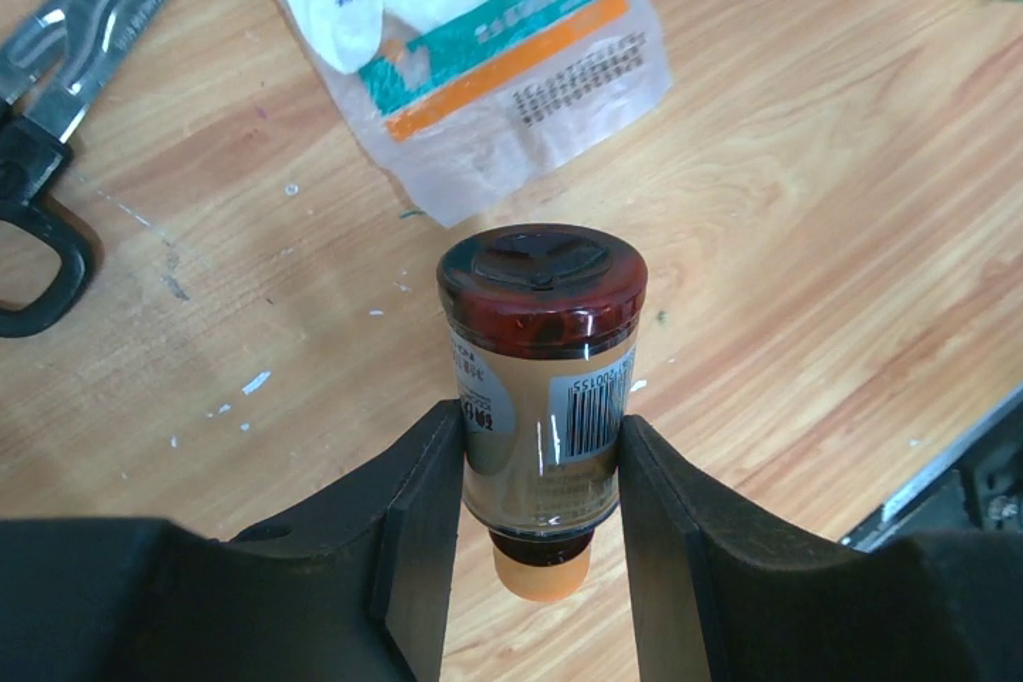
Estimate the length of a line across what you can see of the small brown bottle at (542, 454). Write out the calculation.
Real size ≈ 9.0 cm
Edges: (542, 225), (542, 601)
Apparent size = 601 − 225 = 376 px
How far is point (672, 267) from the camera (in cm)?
21.5
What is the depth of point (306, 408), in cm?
17.8
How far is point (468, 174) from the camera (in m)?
0.179
